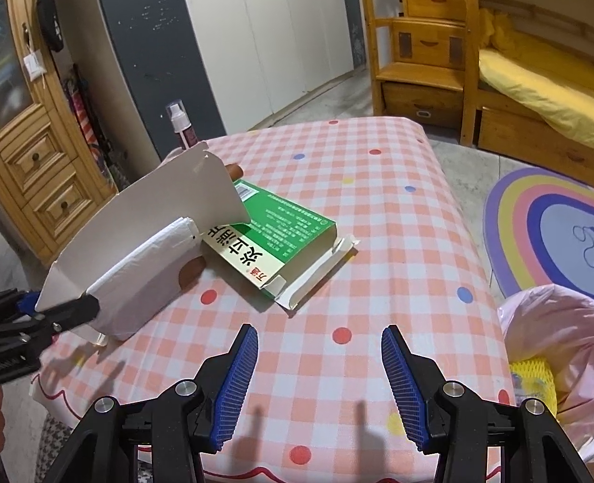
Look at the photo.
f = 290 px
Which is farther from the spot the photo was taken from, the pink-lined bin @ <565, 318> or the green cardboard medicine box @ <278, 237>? the pink-lined bin
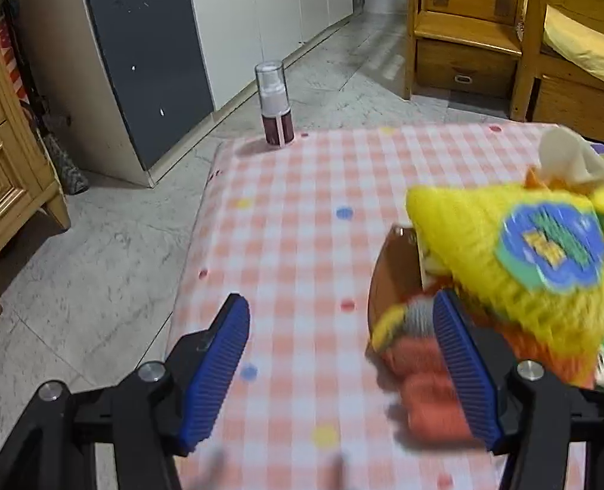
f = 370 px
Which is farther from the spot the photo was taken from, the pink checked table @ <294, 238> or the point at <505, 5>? the point at <505, 5>
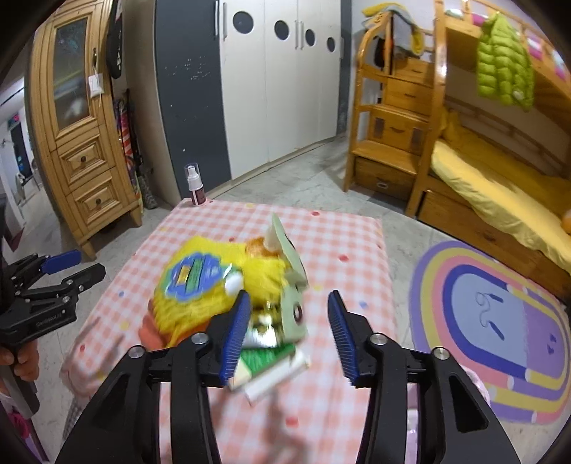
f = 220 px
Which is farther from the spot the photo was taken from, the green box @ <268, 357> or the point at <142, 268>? the point at <142, 268>
